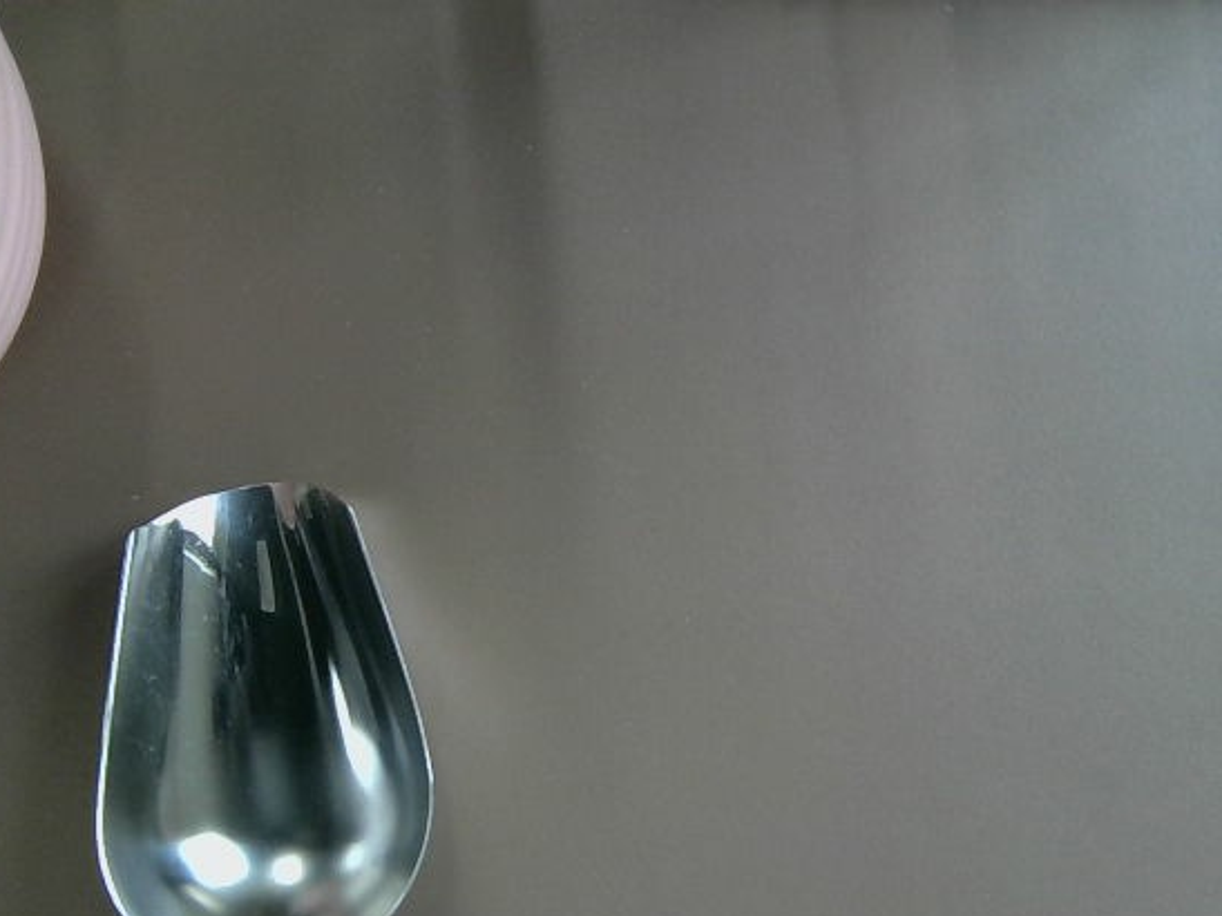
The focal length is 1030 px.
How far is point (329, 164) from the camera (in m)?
0.34
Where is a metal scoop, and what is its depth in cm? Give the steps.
Location: (269, 740)
Edge pixels: (98, 762), (432, 789)
Size in pixels = sqrt((432 - 98)^2 + (789 - 762)^2) = 335 px
True size: about 9.8 cm
Depth = focal length * true size / size in pixels = 1030 * 9.8 / 335 = 30.1 cm
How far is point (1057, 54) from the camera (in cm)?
34.3
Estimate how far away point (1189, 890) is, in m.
0.34
